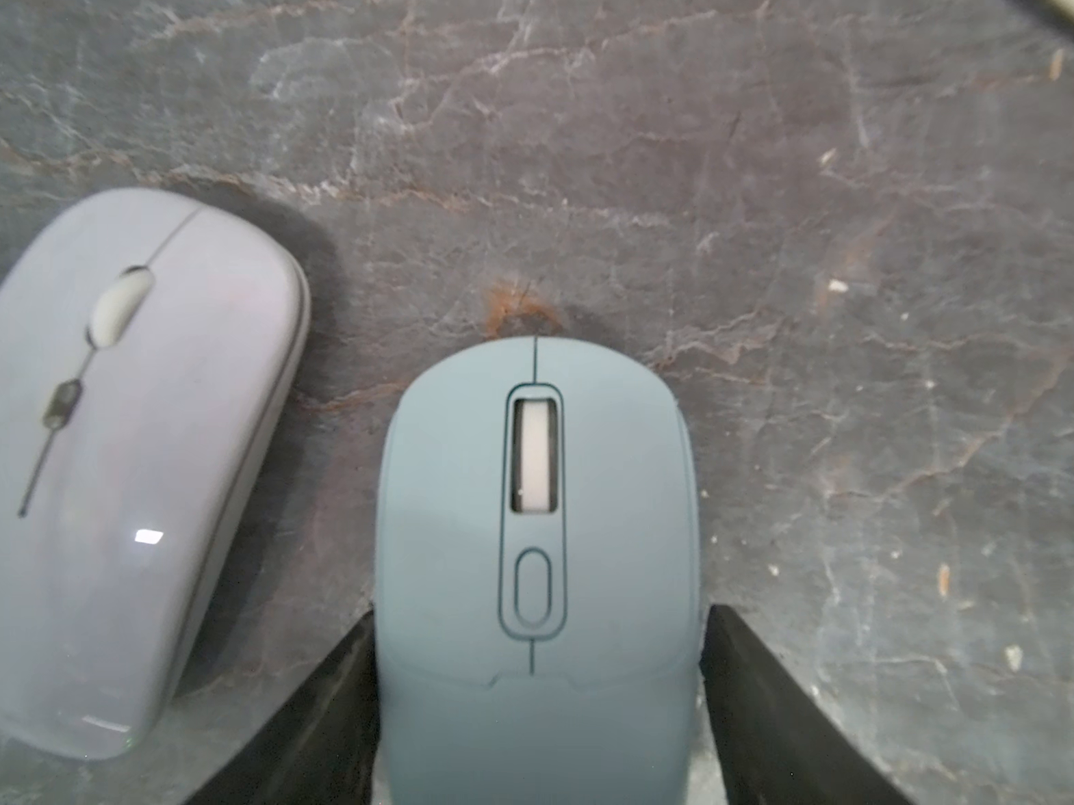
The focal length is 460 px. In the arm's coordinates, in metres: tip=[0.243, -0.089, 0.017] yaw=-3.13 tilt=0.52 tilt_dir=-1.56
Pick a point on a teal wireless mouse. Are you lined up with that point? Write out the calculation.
Teal wireless mouse: pixel (537, 553)
Going straight down, the gripper lands at: (542, 641)
Error right in the picture ~ -0.001 m
Error up in the picture ~ 0.024 m
Picture right, in the arm's axes = (cos(yaw), sin(yaw)) = (cos(-3.13), sin(-3.13)) = (-1.000, -0.012)
Picture up, in the arm's axes = (-sin(yaw), cos(yaw)) = (0.012, -1.000)
Move = error right * picture right + error up * picture up = -0.001 * (-1.000, -0.012) + 0.024 * (0.012, -1.000) = (0.001, -0.024) m
Target = tip + move = (0.243, -0.089) + (0.001, -0.024) = (0.244, -0.113) m
Length of the move = sqrt(0.001**2 + (-0.024)**2) = 0.024 m
Lined up (within 0.02 m)? 0.024 >= 0.02, so no
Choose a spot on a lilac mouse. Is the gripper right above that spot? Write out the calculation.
Lilac mouse: pixel (98, 468)
Going straight down, the gripper lands at: (542, 641)
Error right in the picture ~ -0.081 m
Error up in the picture ~ 0.036 m
Picture right, in the arm's axes = (cos(yaw), sin(yaw)) = (cos(-3.13), sin(-3.13)) = (-1.000, -0.012)
Picture up, in the arm's axes = (-sin(yaw), cos(yaw)) = (0.012, -1.000)
Move = error right * picture right + error up * picture up = -0.081 * (-1.000, -0.012) + 0.036 * (0.012, -1.000) = (0.081, -0.035) m
Target = tip + move = (0.243, -0.089) + (0.081, -0.035) = (0.324, -0.124) m
Length of the move = sqrt(0.081**2 + (-0.035)**2) = 0.088 m
Lined up (within 0.02 m)? 0.088 >= 0.02, so no
